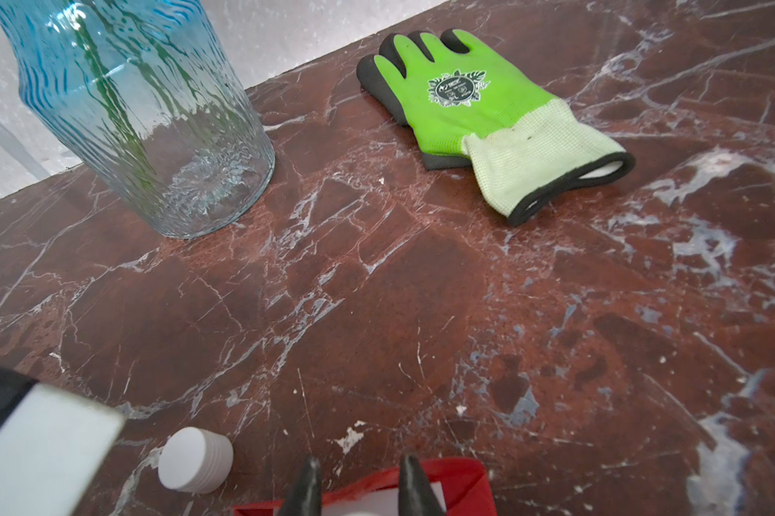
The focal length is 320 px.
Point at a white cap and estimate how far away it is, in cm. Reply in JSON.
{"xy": [196, 458], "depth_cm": 13.9}
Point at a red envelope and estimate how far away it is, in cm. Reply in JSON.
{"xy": [461, 474], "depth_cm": 12.7}
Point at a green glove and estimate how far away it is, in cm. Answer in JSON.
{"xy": [477, 113], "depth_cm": 23.0}
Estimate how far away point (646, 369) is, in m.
0.133
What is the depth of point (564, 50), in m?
0.264
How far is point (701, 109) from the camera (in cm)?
19.6
